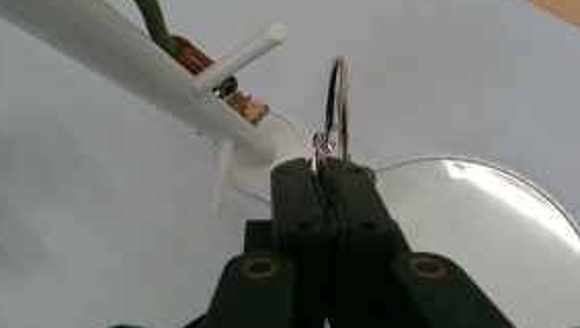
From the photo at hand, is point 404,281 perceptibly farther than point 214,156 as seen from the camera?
No

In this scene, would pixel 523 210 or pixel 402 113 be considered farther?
pixel 402 113

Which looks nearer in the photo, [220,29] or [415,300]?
[415,300]

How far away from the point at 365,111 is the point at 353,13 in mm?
73

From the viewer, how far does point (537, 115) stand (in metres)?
0.278

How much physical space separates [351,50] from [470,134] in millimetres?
98

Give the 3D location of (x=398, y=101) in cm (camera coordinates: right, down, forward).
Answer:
(7.2, -4.2, 30.0)

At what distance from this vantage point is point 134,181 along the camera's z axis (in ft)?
1.110

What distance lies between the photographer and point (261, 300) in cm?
6.5

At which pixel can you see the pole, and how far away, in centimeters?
(80, 11), 11.7 centimeters

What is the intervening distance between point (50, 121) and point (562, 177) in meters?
0.379

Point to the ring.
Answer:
(337, 103)

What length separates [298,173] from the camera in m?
0.118

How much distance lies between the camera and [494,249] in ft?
0.871

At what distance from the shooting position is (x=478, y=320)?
0.197ft

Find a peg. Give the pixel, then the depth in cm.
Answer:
(238,56), 15.8 cm

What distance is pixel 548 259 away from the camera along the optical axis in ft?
0.846

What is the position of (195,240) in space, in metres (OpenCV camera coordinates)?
(-0.068, 0.055, 0.318)

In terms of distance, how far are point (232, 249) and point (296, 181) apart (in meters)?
0.213

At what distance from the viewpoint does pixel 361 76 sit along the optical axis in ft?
1.013
